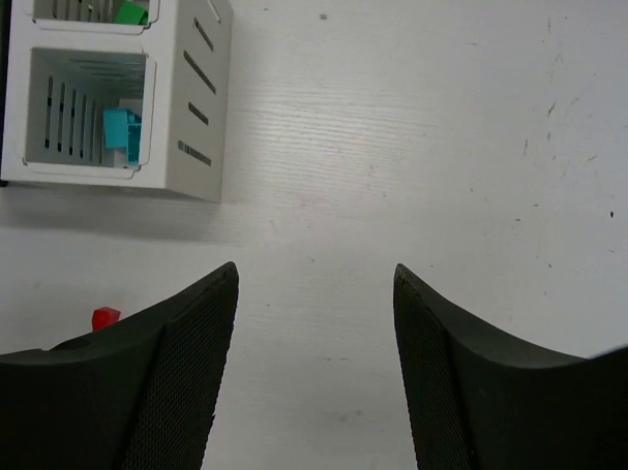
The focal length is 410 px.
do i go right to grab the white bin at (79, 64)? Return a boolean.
false

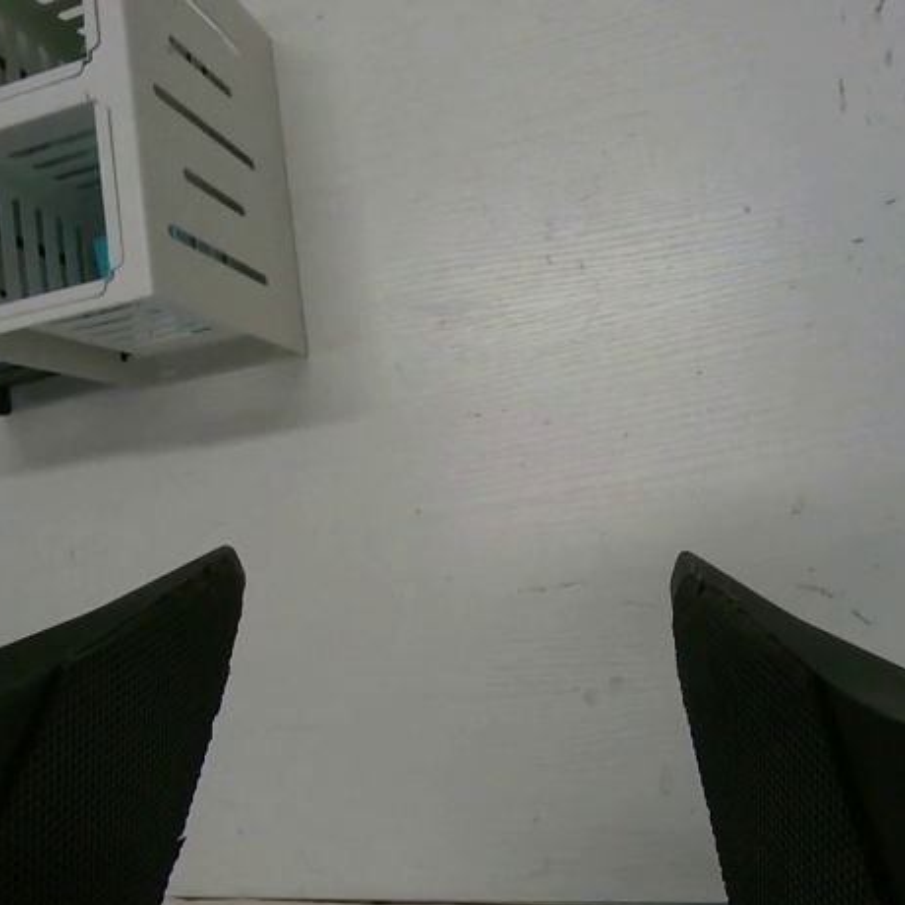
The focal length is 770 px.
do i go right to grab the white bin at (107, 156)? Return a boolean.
false

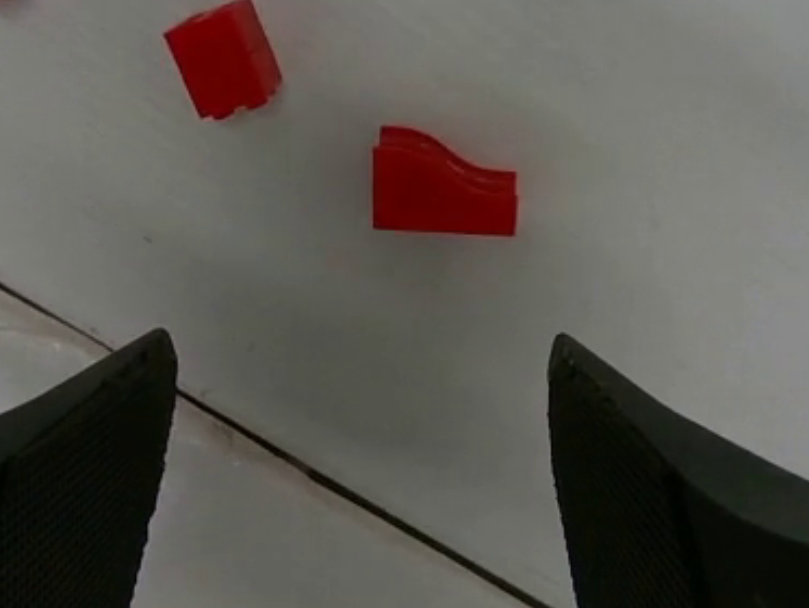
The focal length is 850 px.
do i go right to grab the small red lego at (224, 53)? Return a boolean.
false

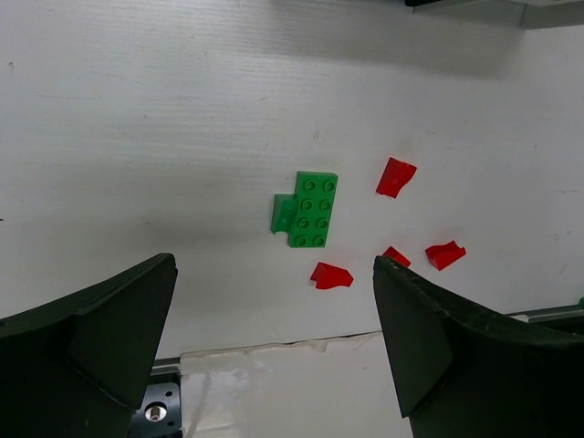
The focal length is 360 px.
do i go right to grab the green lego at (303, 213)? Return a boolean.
true

